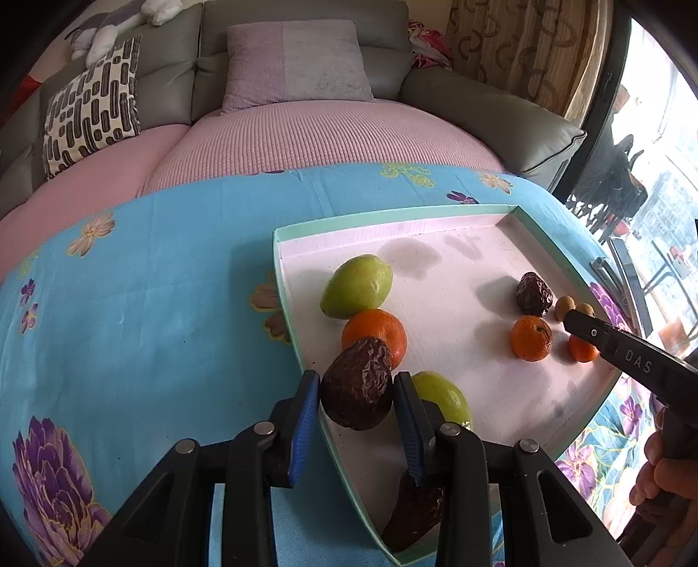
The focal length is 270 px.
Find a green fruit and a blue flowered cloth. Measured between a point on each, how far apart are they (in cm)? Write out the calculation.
Green fruit: at (360, 286), depth ≈ 16.2 cm
Blue flowered cloth: at (139, 323), depth ≈ 16.2 cm
Gap in the image plane ≈ 17.5 cm
Depth gap = 16.2 − 16.2 = 0.0 cm
Distance = √(gap in the image plane² + depth gap²) = √(17.5² + 0.0²) = 17.5 cm
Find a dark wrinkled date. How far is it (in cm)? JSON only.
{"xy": [357, 382], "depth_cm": 11.0}
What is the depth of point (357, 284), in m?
0.162
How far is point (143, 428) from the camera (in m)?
0.120
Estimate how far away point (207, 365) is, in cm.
15.5
